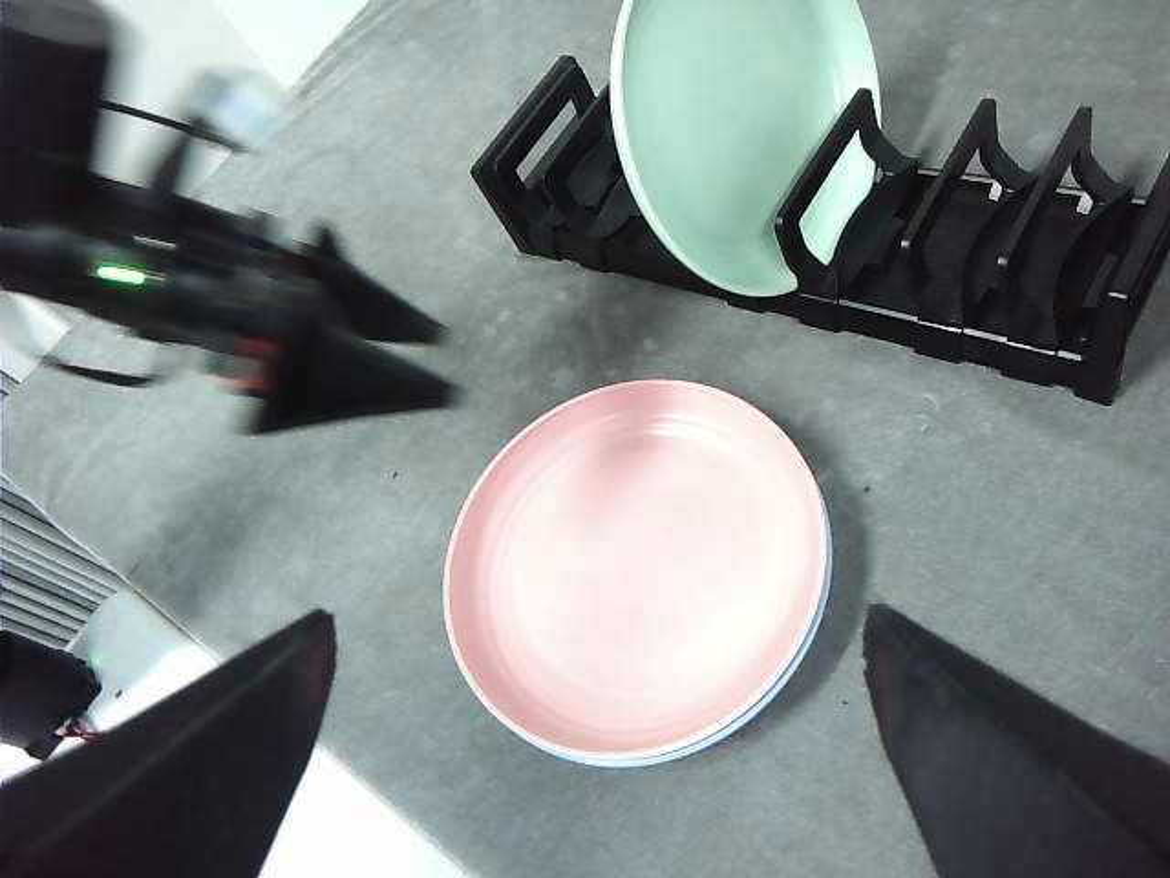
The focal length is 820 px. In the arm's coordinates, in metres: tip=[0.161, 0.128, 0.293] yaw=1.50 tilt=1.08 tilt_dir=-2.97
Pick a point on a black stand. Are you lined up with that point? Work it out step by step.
Black stand: pixel (1017, 273)
Going straight down, the gripper lands: below the picture
Offset right in the picture ≈ 0.118 m
Offset up in the picture ≈ 0.243 m
Picture right, in the arm's axes = (cos(yaw), sin(yaw)) = (cos(1.50), sin(1.50)) = (0.071, 0.997)
Picture up, in the arm's axes = (-sin(yaw), cos(yaw)) = (-0.997, 0.071)
Move = offset right · picture right + offset up · picture up = 0.118 · (0.071, 0.997) + 0.243 · (-0.997, 0.071) = (-0.234, 0.135) m
Target = tip + move = (0.161, 0.128) + (-0.234, 0.135) = (-0.073, 0.263) m
Length of the move = √((-0.234)² + 0.135²) = 0.270 m
Lined up (within 0.02 m)? 0.270 ≥ 0.02, so no
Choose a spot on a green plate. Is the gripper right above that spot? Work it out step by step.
Green plate: pixel (728, 90)
Going straight down, the gripper lands: below the picture
Offset right in the picture ≈ 0.009 m
Offset up in the picture ≈ 0.377 m
Picture right, in the arm's axes = (cos(yaw), sin(yaw)) = (cos(1.50), sin(1.50)) = (0.071, 0.997)
Picture up, in the arm's axes = (-sin(yaw), cos(yaw)) = (-0.997, 0.071)
Move = offset right · picture right + offset up · picture up = 0.009 · (0.071, 0.997) + 0.377 · (-0.997, 0.071) = (-0.375, 0.036) m
Target = tip + move = (0.161, 0.128) + (-0.375, 0.036) = (-0.214, 0.164) m
Length of the move = √((-0.375)² + 0.036²) = 0.377 m
Lined up (within 0.02 m)? 0.377 ≥ 0.02, so no
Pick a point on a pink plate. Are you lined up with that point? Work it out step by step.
Pink plate: pixel (635, 586)
Going straight down, the gripper lands: below the picture
Offset right in the picture ≈ -0.094 m
Offset up in the picture ≈ 0.147 m
Picture right, in the arm's axes = (cos(yaw), sin(yaw)) = (cos(1.50), sin(1.50)) = (0.071, 0.997)
Picture up, in the arm's axes = (-sin(yaw), cos(yaw)) = (-0.997, 0.071)
Move = offset right · picture right + offset up · picture up = -0.094 · (0.071, 0.997) + 0.147 · (-0.997, 0.071) = (-0.153, -0.083) m
Target = tip + move = (0.161, 0.128) + (-0.153, -0.083) = (0.008, 0.045) m
Length of the move = √((-0.153)² + (-0.083)²) = 0.174 m
Lined up (within 0.02 m)? 0.174 ≥ 0.02, so no
